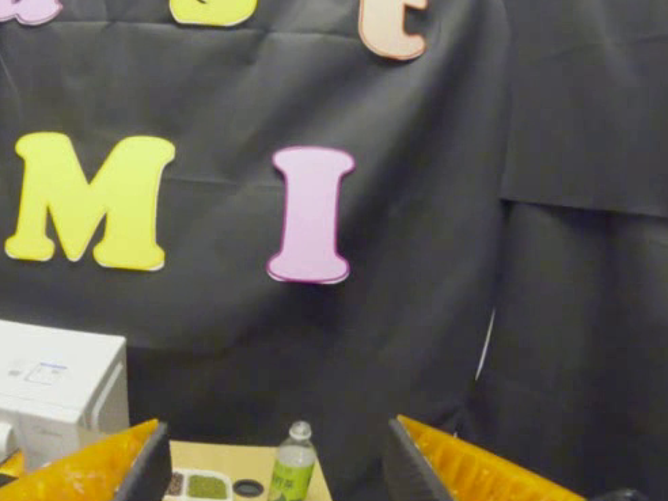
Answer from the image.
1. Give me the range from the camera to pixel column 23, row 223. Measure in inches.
28.1
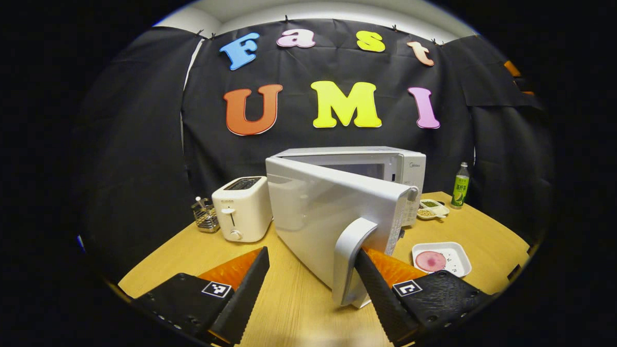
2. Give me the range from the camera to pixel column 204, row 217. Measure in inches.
16.5
